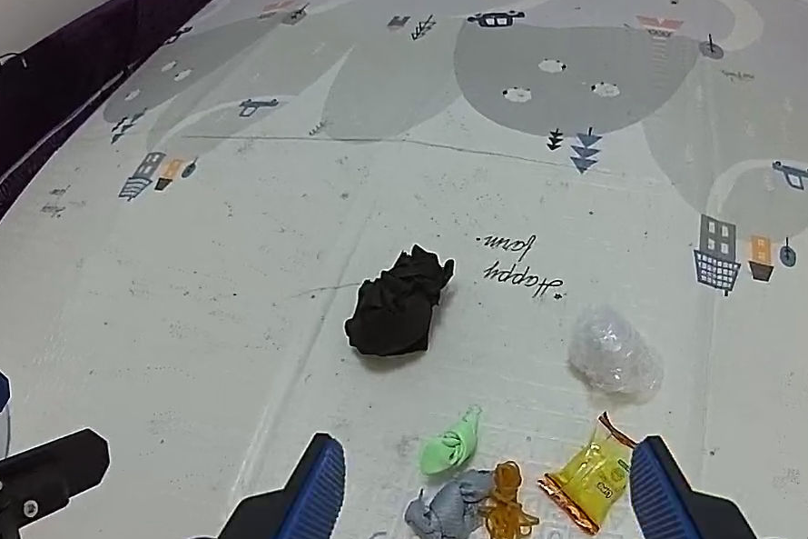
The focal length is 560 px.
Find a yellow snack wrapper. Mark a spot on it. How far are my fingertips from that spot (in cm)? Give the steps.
Where the fingertips would meet: pixel (492, 458), depth ≈ 12.9 cm
Yellow snack wrapper: pixel (590, 482), depth ≈ 43.4 cm
Forward = object depth − fingertip depth = 43.4 − 12.9 = 30.5 cm
Right of the fingertips ≈ 8.2 cm
Down from the fingertips ≈ 10.8 cm
Total distance = √(forward² + right² + down²) = √(30.5² + 8.2² + 10.8²) = 33.4 cm
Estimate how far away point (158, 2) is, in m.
1.010
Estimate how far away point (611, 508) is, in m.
0.444
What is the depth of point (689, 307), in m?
0.543
